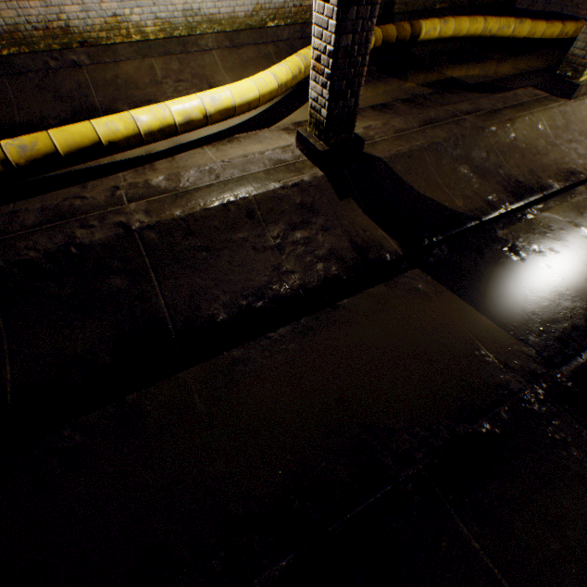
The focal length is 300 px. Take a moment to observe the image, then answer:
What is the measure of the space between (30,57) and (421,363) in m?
7.92

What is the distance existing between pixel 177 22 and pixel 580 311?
812 centimetres

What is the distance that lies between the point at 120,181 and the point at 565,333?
5333 mm

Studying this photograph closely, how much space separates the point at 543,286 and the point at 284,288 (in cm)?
283

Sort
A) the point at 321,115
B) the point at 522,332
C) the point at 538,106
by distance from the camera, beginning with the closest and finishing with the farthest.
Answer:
1. the point at 522,332
2. the point at 321,115
3. the point at 538,106

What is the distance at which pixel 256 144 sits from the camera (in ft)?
15.1

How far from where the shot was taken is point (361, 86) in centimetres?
321

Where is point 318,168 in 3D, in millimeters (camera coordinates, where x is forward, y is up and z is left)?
(3661, 1532, -300)

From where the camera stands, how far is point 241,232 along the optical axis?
3.21m

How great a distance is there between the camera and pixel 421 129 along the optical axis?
4363 millimetres

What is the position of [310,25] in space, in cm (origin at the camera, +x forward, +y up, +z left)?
(688, 619, -39)

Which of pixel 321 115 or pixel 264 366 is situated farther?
pixel 321 115

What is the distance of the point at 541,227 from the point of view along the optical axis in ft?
12.6

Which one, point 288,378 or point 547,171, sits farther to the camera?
point 547,171

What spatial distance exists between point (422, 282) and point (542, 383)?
52.5 inches

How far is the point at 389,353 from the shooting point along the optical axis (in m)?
2.72

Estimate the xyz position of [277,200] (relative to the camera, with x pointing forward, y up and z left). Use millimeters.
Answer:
(3383, 1058, 188)

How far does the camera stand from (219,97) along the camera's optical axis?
4.36m

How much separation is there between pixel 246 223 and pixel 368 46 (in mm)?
2108

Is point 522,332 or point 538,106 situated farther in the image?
point 538,106

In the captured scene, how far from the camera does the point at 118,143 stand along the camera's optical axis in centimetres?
386

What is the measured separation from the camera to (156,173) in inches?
157

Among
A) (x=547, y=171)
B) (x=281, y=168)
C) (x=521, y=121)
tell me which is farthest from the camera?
(x=521, y=121)
